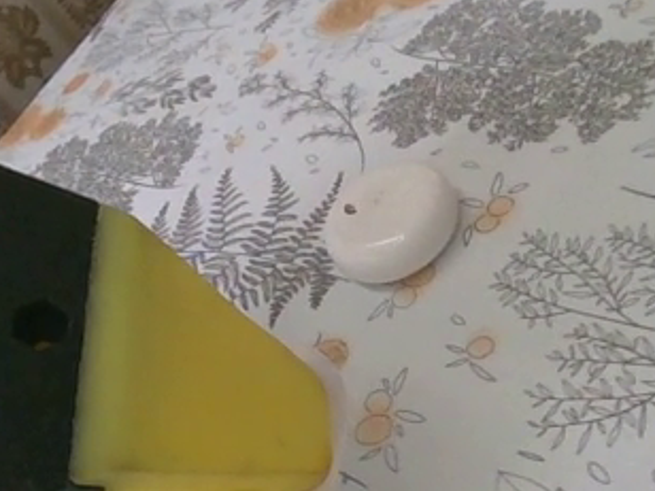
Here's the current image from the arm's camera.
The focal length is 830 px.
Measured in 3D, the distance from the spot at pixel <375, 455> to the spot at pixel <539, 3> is 0.210 meters.
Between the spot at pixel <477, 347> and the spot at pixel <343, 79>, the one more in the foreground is the spot at pixel <477, 347>.
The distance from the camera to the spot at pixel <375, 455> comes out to 0.259 meters.
